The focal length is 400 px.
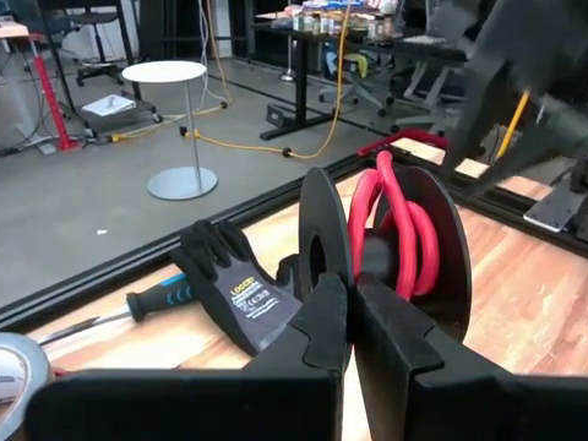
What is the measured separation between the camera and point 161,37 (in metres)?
4.400

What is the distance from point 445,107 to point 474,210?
251.0cm

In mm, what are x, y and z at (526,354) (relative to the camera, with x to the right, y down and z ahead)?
(236, 137, 394)

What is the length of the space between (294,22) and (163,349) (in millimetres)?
2354

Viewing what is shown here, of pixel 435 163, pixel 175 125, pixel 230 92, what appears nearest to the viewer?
pixel 435 163

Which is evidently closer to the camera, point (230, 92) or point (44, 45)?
point (44, 45)

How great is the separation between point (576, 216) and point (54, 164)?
9.596 feet

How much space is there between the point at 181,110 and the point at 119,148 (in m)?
0.875

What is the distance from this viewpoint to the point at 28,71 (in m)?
2.915

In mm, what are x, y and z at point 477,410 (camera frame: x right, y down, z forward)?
(18, 19, 38)

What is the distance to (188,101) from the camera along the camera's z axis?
2133 millimetres

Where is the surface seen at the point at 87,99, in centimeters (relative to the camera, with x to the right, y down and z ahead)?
(-180.5, -105.4, 348.9)

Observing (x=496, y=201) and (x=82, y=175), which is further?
(x=82, y=175)

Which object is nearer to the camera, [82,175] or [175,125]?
[82,175]

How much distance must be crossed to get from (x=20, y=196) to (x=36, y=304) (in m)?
2.285

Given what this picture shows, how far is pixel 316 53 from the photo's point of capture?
3.684 meters

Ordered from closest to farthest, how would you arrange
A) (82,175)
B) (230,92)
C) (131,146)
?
(82,175)
(131,146)
(230,92)

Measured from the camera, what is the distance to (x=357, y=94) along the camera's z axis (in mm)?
3596

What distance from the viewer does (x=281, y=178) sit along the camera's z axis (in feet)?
8.354

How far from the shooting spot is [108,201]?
2.251 m

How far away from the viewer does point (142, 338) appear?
40.9 centimetres

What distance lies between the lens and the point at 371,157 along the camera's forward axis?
762 mm

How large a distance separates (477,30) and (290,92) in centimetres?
403.6
